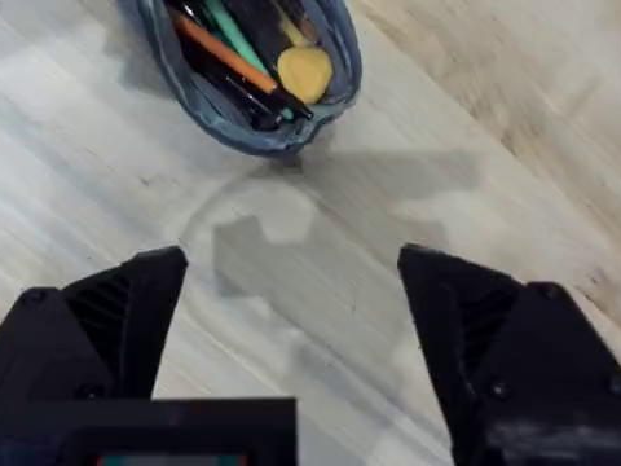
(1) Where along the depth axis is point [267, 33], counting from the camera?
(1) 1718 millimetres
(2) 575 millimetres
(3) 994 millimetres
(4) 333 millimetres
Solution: (4)
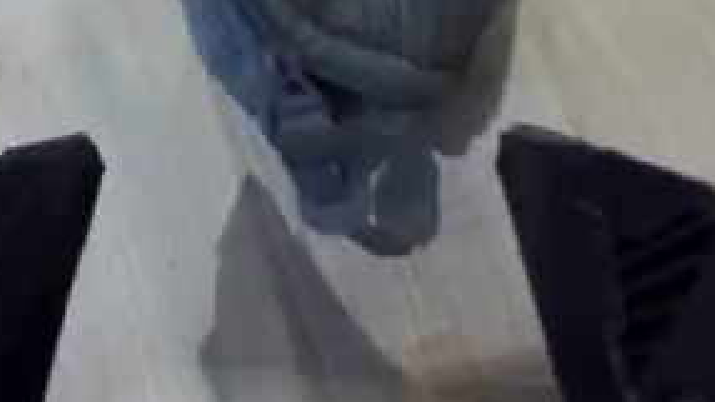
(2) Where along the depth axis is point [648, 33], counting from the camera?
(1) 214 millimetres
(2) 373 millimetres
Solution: (1)
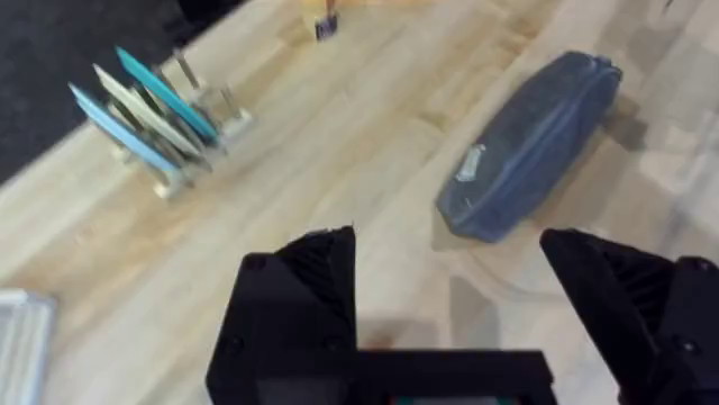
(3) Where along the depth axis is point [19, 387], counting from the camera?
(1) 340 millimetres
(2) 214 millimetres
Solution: (1)
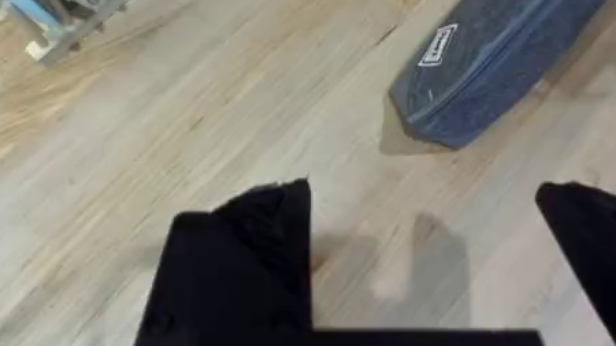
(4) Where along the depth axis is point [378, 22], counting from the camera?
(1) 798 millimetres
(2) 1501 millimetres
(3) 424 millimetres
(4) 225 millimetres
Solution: (3)
